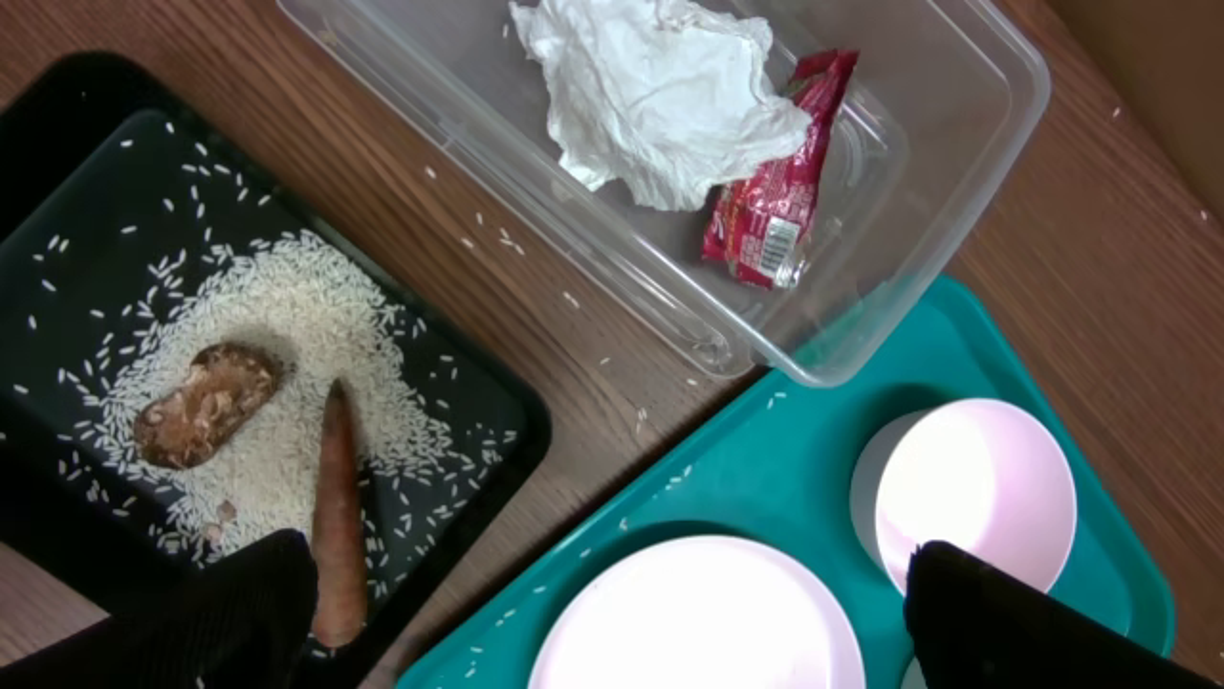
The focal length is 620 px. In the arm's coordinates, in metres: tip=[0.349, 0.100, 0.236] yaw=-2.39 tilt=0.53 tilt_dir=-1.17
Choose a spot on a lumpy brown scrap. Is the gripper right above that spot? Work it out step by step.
Lumpy brown scrap: at (207, 400)
Spot straight below the gripper: (521, 425)
Offset right in the image ≈ -0.143 m
Offset up in the image ≈ 0.013 m
Image right, in the arm's axes = (cos(yaw), sin(yaw)) = (cos(-2.39), sin(-2.39)) = (-0.731, -0.683)
Image up, in the arm's axes = (-sin(yaw), cos(yaw)) = (0.683, -0.731)
Move = offset right × image right + offset up × image up = -0.143 × (-0.731, -0.683) + 0.013 × (0.683, -0.731) = (0.113, 0.088) m
New position = tip + move = (0.349, 0.100) + (0.113, 0.088) = (0.462, 0.188) m
Length of the move = √(0.113² + 0.088²) = 0.143 m
Lined up (within 0.02 m)? 0.143 ≥ 0.02, so no
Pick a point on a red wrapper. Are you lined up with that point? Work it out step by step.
Red wrapper: at (777, 182)
Spot straight below the gripper: (521, 425)
Offset right in the image ≈ 0.131 m
Offset up in the image ≈ 0.130 m
Image right, in the arm's axes = (cos(yaw), sin(yaw)) = (cos(-2.39), sin(-2.39)) = (-0.731, -0.683)
Image up, in the arm's axes = (-sin(yaw), cos(yaw)) = (0.683, -0.731)
Move = offset right × image right + offset up × image up = 0.131 × (-0.731, -0.683) + 0.130 × (0.683, -0.731) = (-0.007, -0.185) m
New position = tip + move = (0.349, 0.100) + (-0.007, -0.185) = (0.342, -0.085) m
Length of the move = √((-0.007)² + (-0.185)²) = 0.185 m
Lined up (within 0.02 m)? 0.185 ≥ 0.02, so no
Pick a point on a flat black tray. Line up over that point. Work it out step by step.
Flat black tray: at (79, 155)
Spot straight below the gripper: (521, 425)
Offset right in the image ≈ -0.210 m
Offset up in the image ≈ 0.128 m
Image right, in the arm's axes = (cos(yaw), sin(yaw)) = (cos(-2.39), sin(-2.39)) = (-0.731, -0.683)
Image up, in the arm's axes = (-sin(yaw), cos(yaw)) = (0.683, -0.731)
Move = offset right × image right + offset up × image up = -0.210 × (-0.731, -0.683) + 0.128 × (0.683, -0.731) = (0.241, 0.050) m
New position = tip + move = (0.349, 0.100) + (0.241, 0.050) = (0.590, 0.150) m
Length of the move = √(0.241² + 0.050²) = 0.246 m
Lined up already (within 0.02 m)? 0.246 ≥ 0.02, so no
